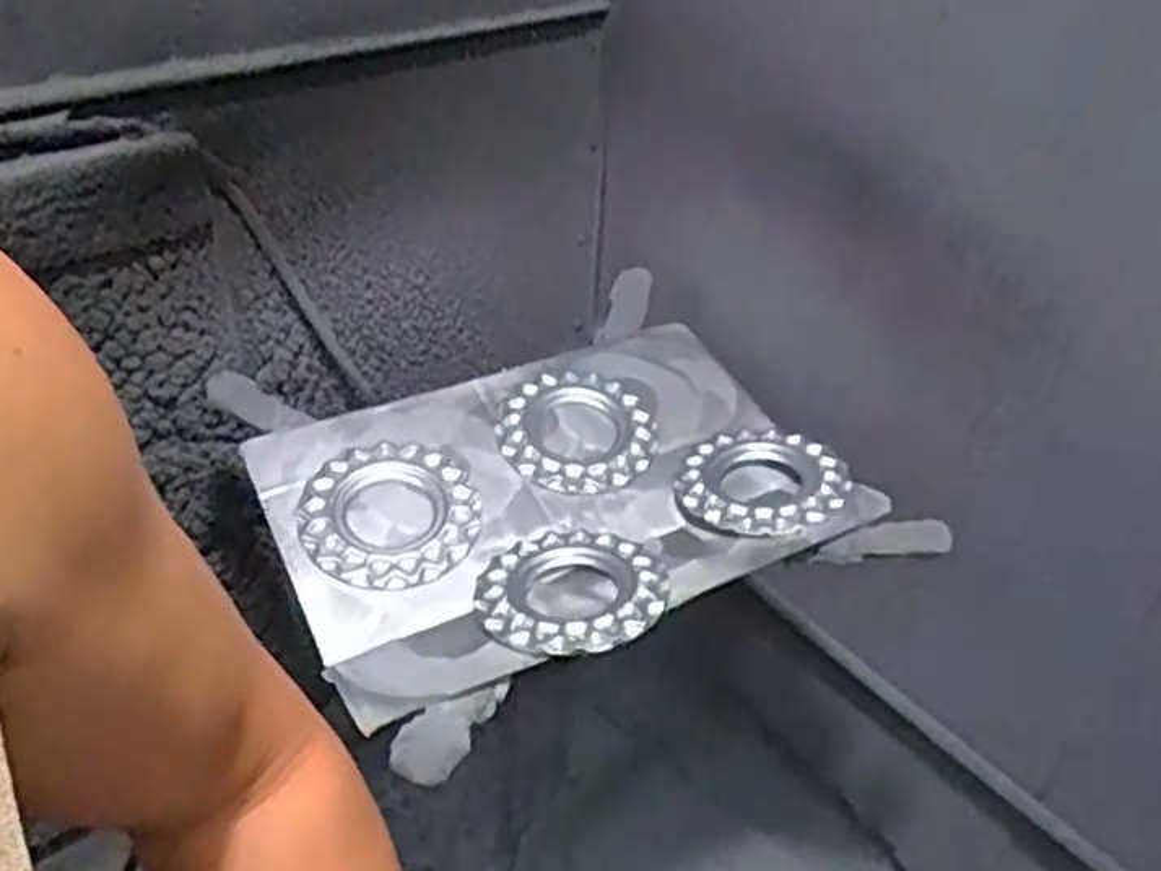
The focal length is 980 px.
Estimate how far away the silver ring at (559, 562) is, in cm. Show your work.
Opposite edges: (474, 593), (670, 593)
True span ~ 17.2 cm
Span in pixels = 670 - 474 = 196 px
Distance from the camera = focal length * true span / span in pixels = 980 * 17.2 / 196 = 86.0 cm
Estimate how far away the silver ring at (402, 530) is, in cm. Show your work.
Opposite edges: (296, 515), (482, 515)
True span ~ 17.7 cm
Span in pixels = 482 - 296 = 186 px
Distance from the camera = focal length * true span / span in pixels = 980 * 17.7 / 186 = 93.3 cm
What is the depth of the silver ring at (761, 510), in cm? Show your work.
Opposite edges: (673, 489), (850, 476)
True span ~ 17.8 cm
Span in pixels = sqrt((850 - 673)**2 + (489 - 476)**2) = 177 px
Distance from the camera = focal length * true span / span in pixels = 980 * 17.8 / 177 = 98.6 cm
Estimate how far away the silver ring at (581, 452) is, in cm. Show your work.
Opposite edges: (496, 432), (656, 432)
True span ~ 16.9 cm
Span in pixels = 656 - 496 = 160 px
Distance from the camera = focal length * true span / span in pixels = 980 * 16.9 / 160 = 103.5 cm
